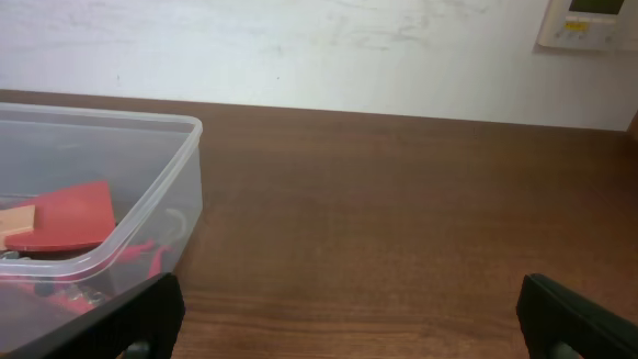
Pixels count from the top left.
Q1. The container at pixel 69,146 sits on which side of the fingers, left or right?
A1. Left.

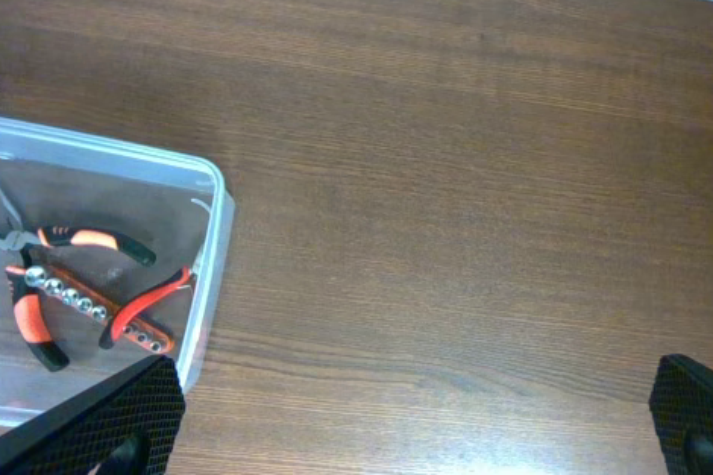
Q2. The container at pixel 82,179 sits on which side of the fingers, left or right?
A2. Left.

